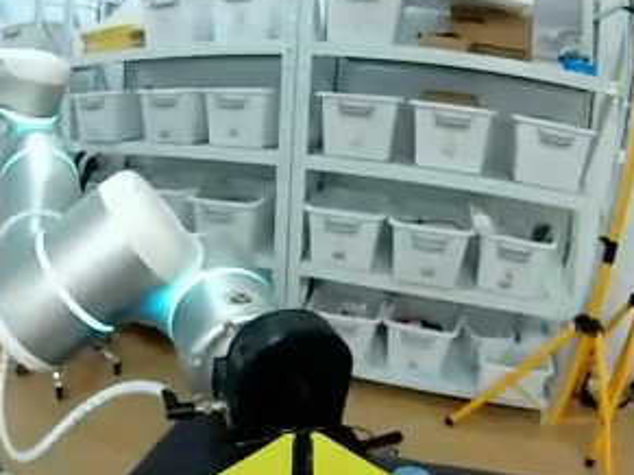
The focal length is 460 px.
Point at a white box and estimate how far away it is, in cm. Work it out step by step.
Position in the image: (356, 120)
Opposite edges: (323, 124), (393, 129)
Apparent size = sqrt((393 - 323)**2 + (129 - 124)**2) = 70 px
Actual size ~ 24.3 cm
Depth = focal length * actual size / apparent size = 460 * 24.3 / 70 = 159.7 cm
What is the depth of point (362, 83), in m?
1.890
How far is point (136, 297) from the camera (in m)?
0.332
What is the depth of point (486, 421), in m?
1.723
